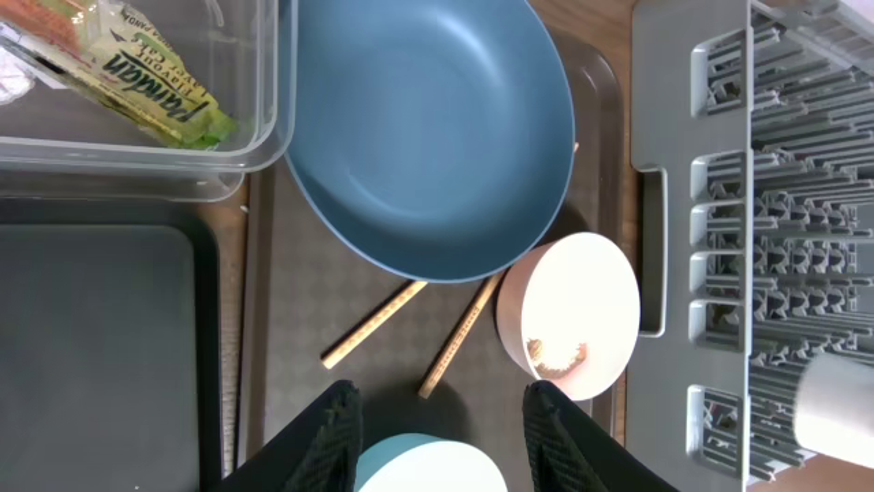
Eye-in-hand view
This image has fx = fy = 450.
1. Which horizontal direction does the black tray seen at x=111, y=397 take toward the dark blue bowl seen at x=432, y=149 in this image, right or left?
Right
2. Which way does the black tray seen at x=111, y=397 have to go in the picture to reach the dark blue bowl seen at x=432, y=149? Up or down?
Up
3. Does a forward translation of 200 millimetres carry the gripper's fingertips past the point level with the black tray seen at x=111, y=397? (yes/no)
Yes
